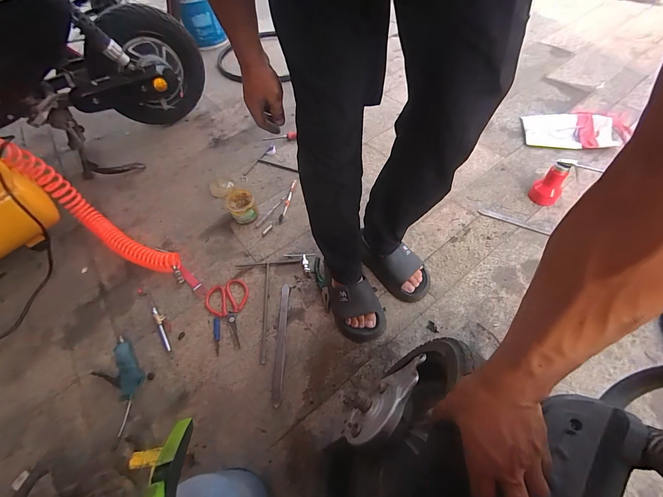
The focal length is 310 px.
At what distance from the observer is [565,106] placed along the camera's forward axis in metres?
1.18

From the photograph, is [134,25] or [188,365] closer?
[188,365]

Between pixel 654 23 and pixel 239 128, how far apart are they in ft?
6.28

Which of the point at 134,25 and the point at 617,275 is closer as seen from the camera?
the point at 617,275

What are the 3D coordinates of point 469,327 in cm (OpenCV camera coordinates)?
(32.6, 18.7, 73.3)

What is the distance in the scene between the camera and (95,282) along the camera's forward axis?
0.86 metres

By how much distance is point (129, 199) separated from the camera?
1.03 metres

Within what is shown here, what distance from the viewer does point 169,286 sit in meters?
0.85

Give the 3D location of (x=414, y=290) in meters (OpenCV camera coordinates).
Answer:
(0.207, 0.104, 0.775)

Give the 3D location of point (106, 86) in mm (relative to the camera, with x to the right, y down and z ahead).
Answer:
(-750, -539, 1030)

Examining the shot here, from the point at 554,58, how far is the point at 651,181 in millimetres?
1676

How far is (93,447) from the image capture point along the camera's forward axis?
631 mm

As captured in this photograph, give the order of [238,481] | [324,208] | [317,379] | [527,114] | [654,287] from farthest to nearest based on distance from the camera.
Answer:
1. [527,114]
2. [317,379]
3. [324,208]
4. [238,481]
5. [654,287]

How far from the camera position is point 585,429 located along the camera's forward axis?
13.60 inches

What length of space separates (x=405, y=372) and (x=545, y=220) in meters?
0.69

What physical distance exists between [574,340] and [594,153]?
1104mm

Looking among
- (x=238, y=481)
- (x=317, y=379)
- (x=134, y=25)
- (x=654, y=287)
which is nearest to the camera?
(x=654, y=287)

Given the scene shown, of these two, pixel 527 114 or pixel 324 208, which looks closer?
pixel 324 208

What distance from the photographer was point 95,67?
100.6cm

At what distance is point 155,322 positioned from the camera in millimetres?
790

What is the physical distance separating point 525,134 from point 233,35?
106.6cm

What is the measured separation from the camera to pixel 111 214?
101.7 centimetres

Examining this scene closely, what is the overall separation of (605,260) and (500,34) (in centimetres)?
33.8
